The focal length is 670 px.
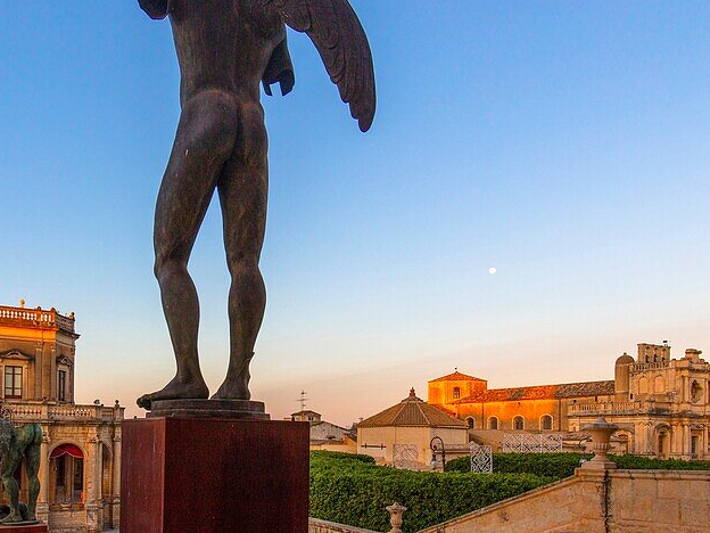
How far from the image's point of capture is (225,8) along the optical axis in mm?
4394

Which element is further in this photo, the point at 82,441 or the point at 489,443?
the point at 489,443

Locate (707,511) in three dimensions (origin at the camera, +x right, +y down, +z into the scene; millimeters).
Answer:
(4872, 3478, 10142)

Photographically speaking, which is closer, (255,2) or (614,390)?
(255,2)

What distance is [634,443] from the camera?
51038mm

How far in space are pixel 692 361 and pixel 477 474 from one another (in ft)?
135

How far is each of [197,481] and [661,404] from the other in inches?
2131

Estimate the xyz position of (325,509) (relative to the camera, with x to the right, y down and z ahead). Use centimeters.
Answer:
(-92, 745, 2022)

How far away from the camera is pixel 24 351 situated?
3381 cm

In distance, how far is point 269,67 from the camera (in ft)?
16.5

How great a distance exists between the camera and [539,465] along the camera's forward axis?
2938 cm

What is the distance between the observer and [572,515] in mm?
11912

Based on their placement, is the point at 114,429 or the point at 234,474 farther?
the point at 114,429

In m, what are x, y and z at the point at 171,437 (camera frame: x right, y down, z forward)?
(-1.00, 0.93, 3.50)

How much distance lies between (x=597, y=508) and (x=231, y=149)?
31.2ft

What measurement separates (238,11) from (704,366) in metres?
56.5

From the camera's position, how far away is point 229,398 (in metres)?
4.15

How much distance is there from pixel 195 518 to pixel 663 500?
907 cm

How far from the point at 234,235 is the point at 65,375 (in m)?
36.5

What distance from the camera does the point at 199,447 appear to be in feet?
11.8

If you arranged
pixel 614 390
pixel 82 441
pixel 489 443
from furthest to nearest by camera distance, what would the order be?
pixel 614 390 → pixel 489 443 → pixel 82 441

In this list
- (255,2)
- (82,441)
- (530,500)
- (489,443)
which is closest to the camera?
(255,2)

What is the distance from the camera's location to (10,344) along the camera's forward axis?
33.5 metres
